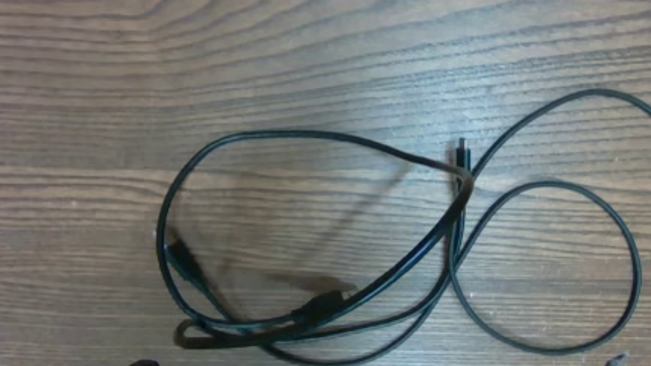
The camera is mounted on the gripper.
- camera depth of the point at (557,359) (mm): 332
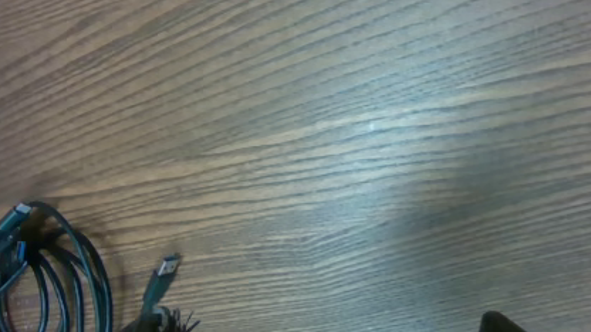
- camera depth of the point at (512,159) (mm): 276
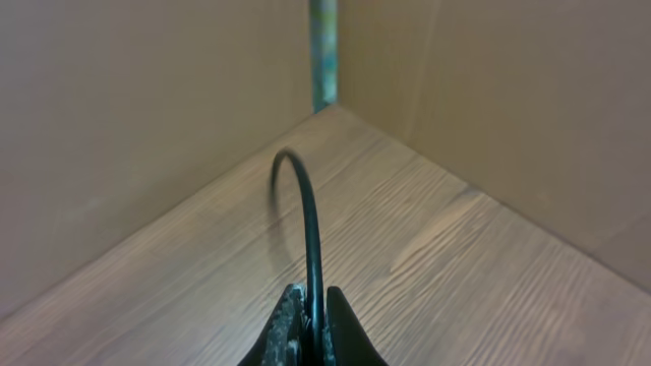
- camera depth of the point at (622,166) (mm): 444
